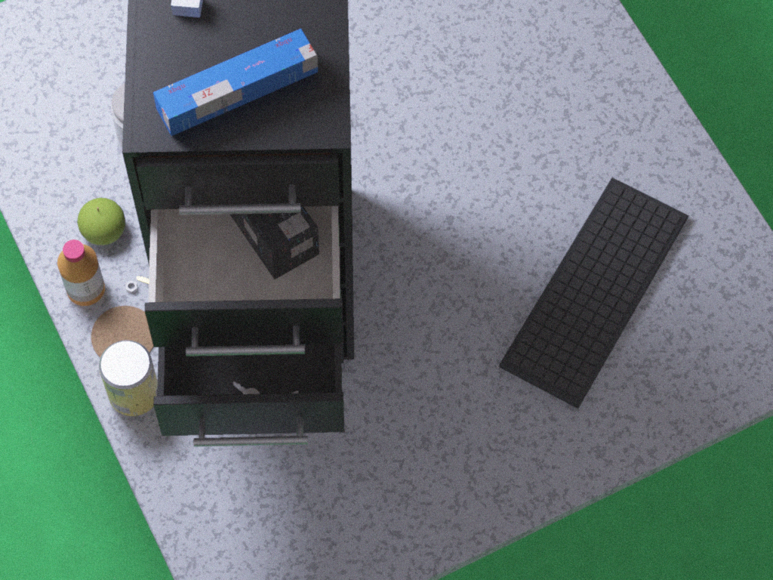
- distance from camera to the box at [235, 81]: 2.16 m
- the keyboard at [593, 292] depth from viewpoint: 2.76 m
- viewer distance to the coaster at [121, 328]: 2.74 m
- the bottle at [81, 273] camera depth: 2.67 m
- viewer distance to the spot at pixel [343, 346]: 2.72 m
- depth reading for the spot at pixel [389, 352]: 2.73 m
